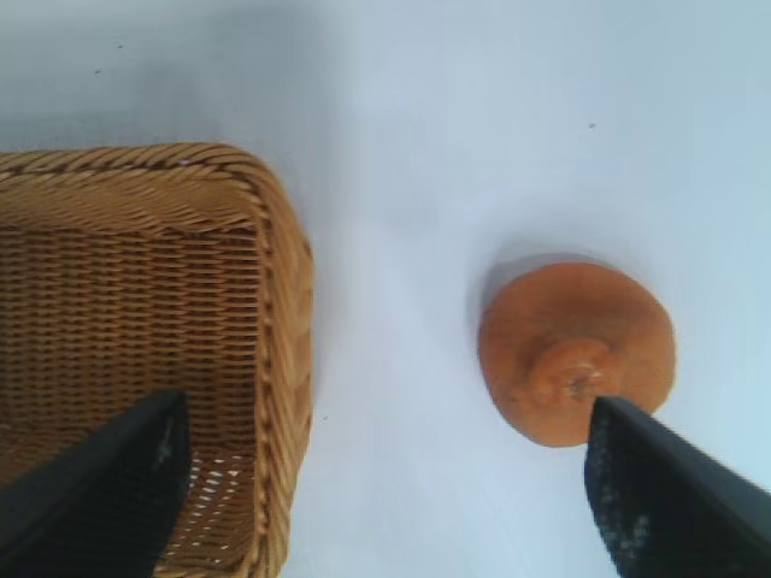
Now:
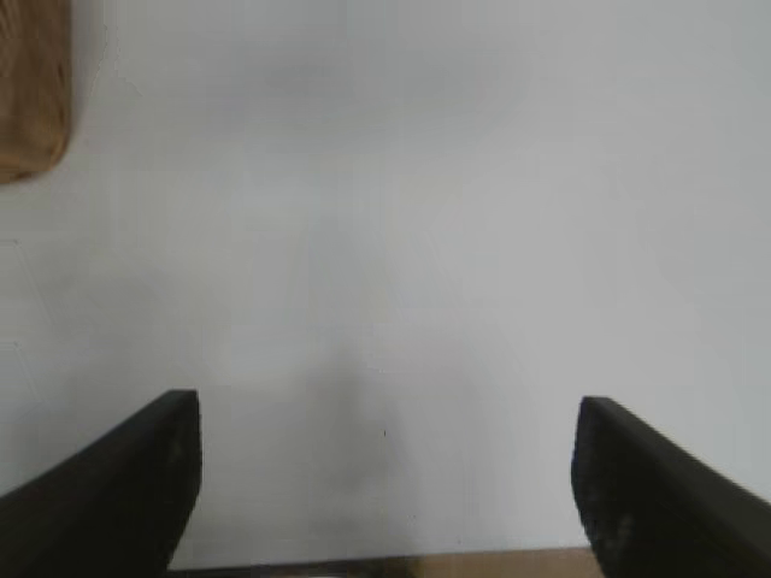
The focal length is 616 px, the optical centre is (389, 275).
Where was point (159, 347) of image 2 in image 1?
out of view
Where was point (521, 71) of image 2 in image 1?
out of view
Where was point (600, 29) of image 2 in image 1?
out of view
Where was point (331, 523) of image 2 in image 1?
out of view
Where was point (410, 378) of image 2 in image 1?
out of view
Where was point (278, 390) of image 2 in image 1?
out of view
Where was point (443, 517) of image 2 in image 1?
out of view
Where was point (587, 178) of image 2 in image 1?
out of view
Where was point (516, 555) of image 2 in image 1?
out of view
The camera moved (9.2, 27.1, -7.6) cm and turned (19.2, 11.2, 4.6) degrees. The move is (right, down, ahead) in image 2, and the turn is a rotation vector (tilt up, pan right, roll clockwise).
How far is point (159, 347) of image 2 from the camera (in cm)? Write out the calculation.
In image 1: out of view, so can't triangulate
Estimated depth ≈ 32.1 cm
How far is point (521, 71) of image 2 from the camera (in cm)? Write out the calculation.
In image 1: out of view, so can't triangulate
Estimated depth ≈ 35.7 cm
